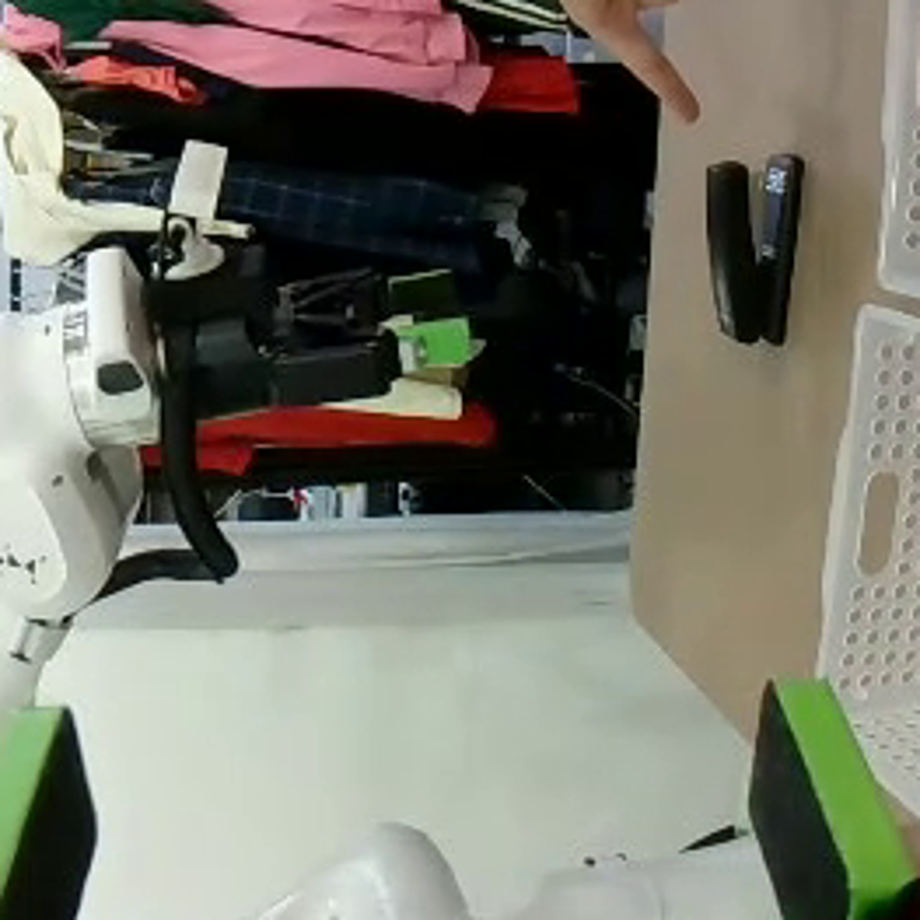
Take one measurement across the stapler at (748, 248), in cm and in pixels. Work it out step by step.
Actual size ≈ 5.5 cm
Endpoints: (708, 245), (795, 252)
Size in pixels = √((795 - 708)² + (252 - 245)²) = 87 px
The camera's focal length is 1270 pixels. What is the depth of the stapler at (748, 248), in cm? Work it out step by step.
Distance = focal length · actual size / size in pixels = 1270 · 5.5 / 87 = 80.3 cm
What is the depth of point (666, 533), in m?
0.97
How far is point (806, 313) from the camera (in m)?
0.75
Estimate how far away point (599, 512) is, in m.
2.81
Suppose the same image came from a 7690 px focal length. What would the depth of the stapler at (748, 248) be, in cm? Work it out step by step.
Distance = focal length · actual size / size in pixels = 7690 · 5.5 / 87 = 486.1 cm
